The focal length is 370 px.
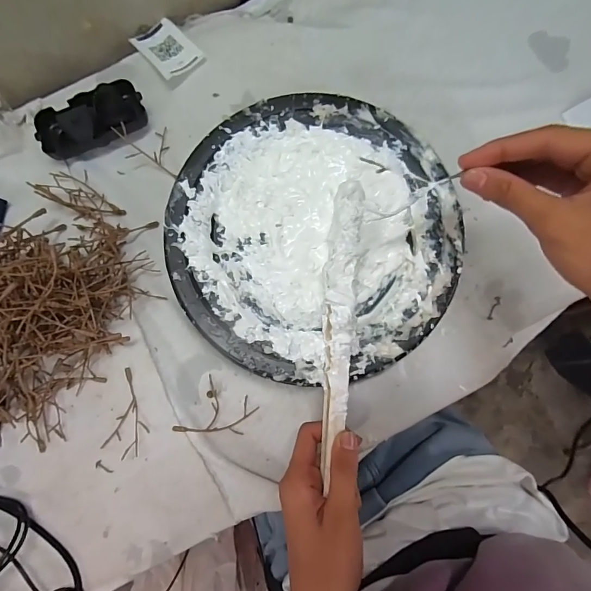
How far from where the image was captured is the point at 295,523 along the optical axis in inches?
10.72

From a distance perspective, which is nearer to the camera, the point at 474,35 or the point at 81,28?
the point at 81,28

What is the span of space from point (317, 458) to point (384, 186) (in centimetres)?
25.1

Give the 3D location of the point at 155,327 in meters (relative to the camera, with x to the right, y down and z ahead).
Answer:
(-0.143, 0.032, 0.365)

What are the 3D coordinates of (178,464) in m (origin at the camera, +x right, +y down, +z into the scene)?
(-0.112, 0.162, 0.342)

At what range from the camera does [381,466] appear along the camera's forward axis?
1.466 feet

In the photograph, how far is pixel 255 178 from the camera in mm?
359

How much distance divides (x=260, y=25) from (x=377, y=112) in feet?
0.61

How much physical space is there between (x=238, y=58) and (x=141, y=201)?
0.627ft

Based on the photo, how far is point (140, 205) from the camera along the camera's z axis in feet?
1.26

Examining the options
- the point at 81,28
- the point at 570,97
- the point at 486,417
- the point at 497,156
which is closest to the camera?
the point at 497,156

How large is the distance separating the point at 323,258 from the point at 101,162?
261 mm

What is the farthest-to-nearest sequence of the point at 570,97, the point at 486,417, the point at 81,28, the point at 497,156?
the point at 486,417 → the point at 570,97 → the point at 81,28 → the point at 497,156

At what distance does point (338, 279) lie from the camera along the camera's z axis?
12.29 inches

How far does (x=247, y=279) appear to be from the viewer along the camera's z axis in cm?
35.2

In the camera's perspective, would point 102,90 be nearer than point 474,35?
Yes

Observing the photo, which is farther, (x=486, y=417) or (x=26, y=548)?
(x=486, y=417)

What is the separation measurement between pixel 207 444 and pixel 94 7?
455mm

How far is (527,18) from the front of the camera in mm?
463

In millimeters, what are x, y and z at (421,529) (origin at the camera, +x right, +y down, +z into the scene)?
(133, 248, 389)

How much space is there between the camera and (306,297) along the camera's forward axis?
34.8 cm

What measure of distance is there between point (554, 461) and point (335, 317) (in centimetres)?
114.9

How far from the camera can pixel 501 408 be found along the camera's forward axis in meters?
1.09
